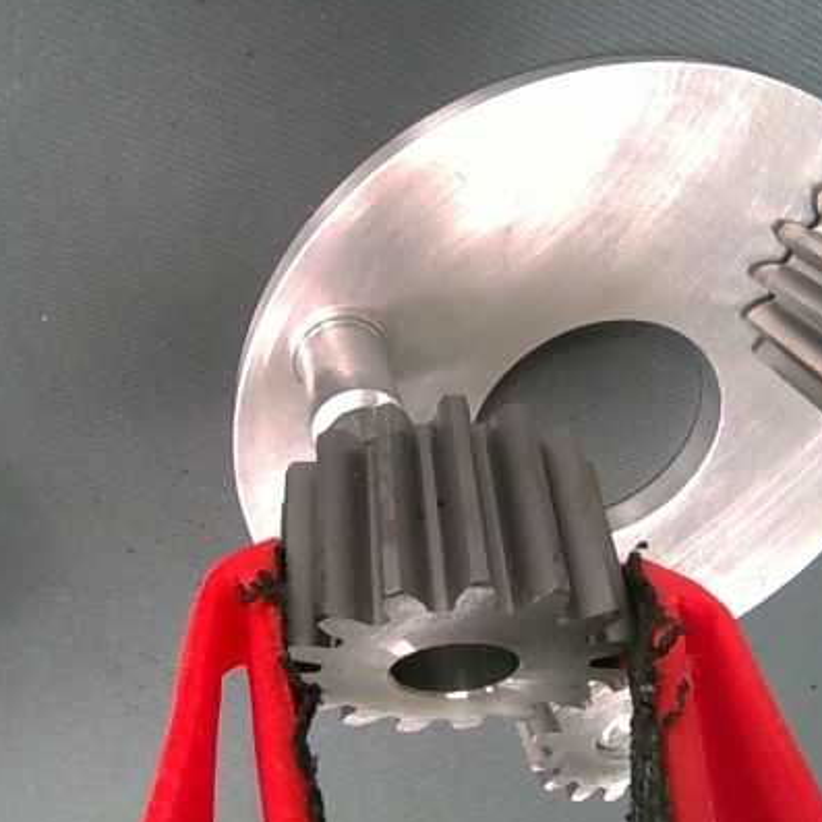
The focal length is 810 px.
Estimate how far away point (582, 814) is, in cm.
24.0
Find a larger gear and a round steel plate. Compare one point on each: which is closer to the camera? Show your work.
Larger gear: at (458, 593), depth ≈ 7.9 cm
Round steel plate: at (572, 195), depth ≈ 13.0 cm
Depths: 7.9 < 13.0
Answer: larger gear
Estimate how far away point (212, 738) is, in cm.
7.5
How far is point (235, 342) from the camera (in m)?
0.143
